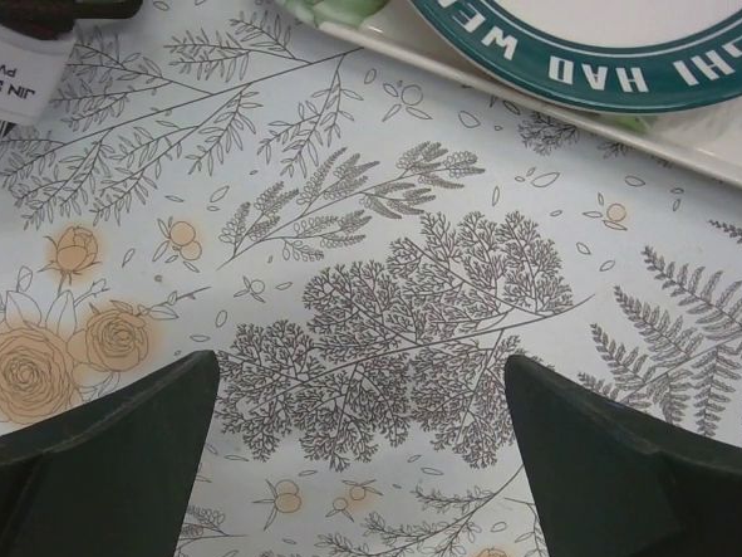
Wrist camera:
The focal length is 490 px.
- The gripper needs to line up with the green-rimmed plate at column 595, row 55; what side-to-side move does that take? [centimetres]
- Right 8.3cm.
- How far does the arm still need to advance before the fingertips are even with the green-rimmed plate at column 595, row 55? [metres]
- About 0.097m.
